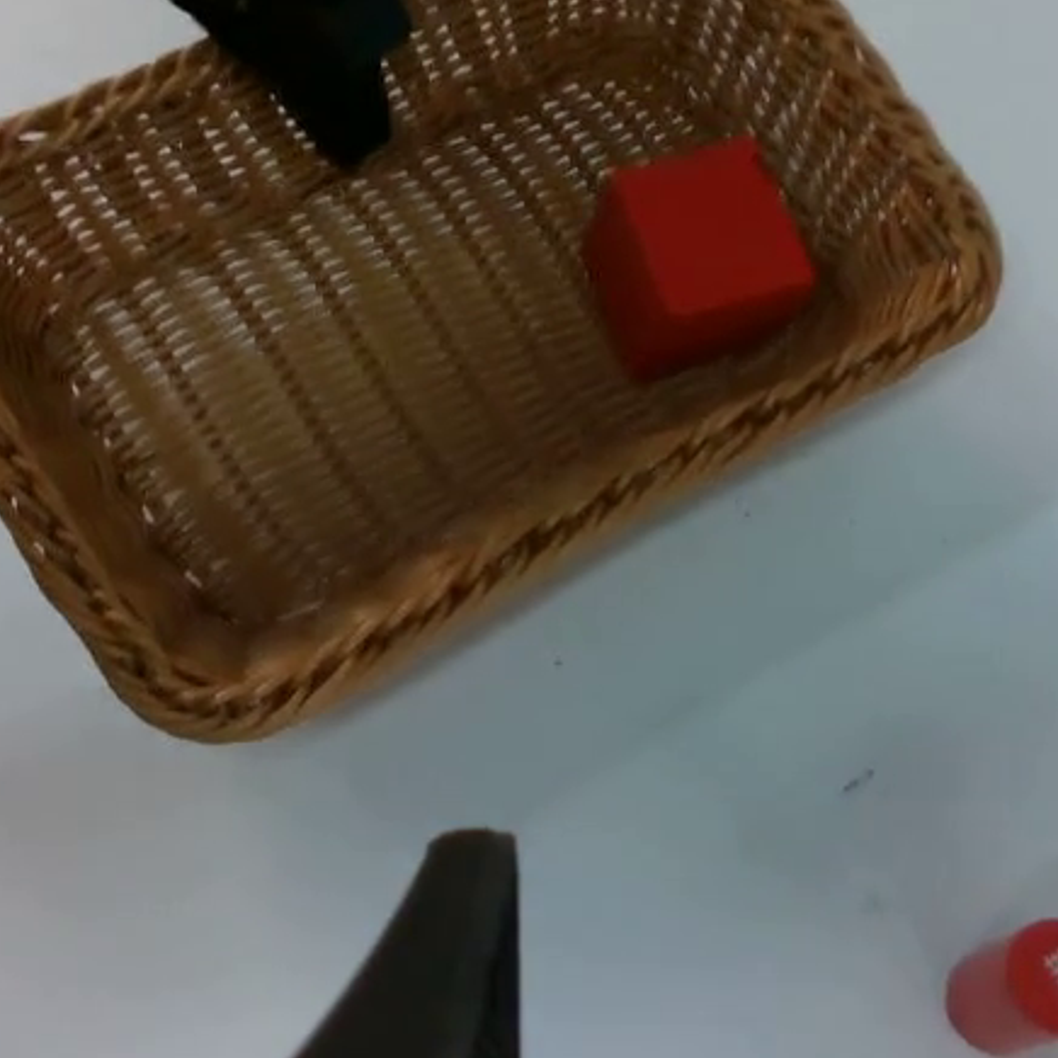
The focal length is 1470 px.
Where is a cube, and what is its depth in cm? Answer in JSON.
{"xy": [697, 256], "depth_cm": 45.5}
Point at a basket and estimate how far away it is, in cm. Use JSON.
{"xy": [156, 663], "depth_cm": 39.0}
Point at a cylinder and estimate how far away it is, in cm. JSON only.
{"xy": [1030, 981], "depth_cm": 37.4}
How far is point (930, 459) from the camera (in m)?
0.505
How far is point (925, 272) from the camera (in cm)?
48.0
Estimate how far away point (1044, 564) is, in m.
0.490
